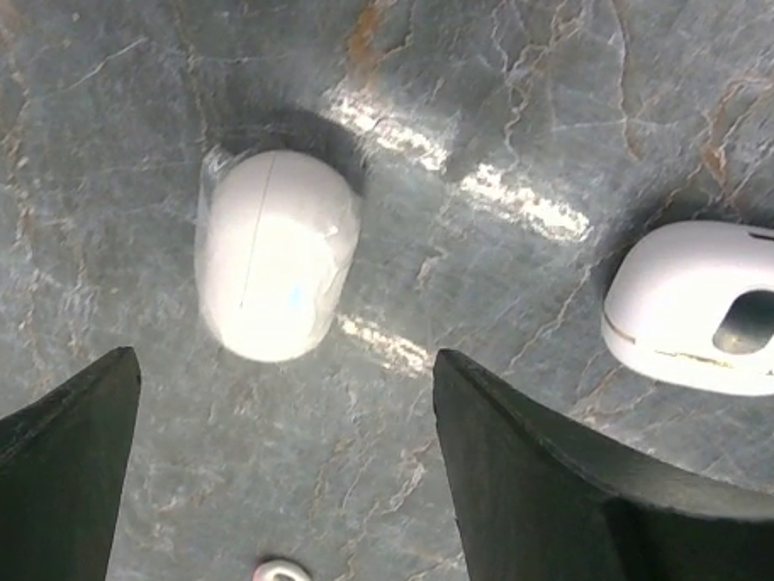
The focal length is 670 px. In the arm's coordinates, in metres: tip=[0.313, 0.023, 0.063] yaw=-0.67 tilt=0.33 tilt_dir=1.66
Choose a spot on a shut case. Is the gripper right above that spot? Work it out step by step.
Shut case: pixel (277, 253)
Spot straight below the gripper: (311, 285)
Offset right in the picture ≈ -0.008 m
Offset up in the picture ≈ 0.010 m
Picture right, in the arm's axes = (cos(yaw), sin(yaw)) = (cos(-0.67), sin(-0.67)) = (0.784, -0.621)
Picture up, in the arm's axes = (-sin(yaw), cos(yaw)) = (0.621, 0.784)
Move = offset right * picture right + offset up * picture up = -0.008 * (0.784, -0.621) + 0.010 * (0.621, 0.784) = (0.000, 0.013) m
New position = tip + move = (0.313, 0.023) + (0.000, 0.013) = (0.313, 0.036) m
Distance to move = sqrt(0.000^2 + 0.013^2) = 0.013 m
Lined up (within 0.02 m)? 0.013 < 0.02, so yes
